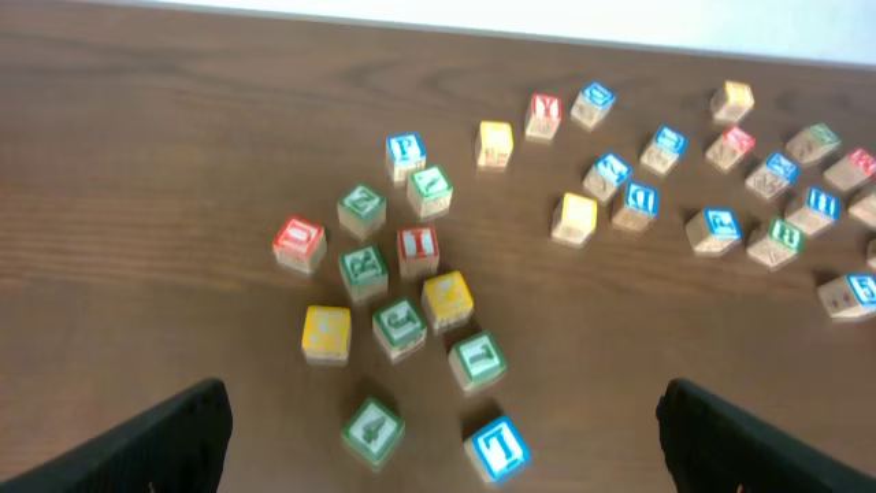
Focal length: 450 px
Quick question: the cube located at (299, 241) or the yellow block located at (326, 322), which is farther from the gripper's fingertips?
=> The cube
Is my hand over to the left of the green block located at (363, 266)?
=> Nope
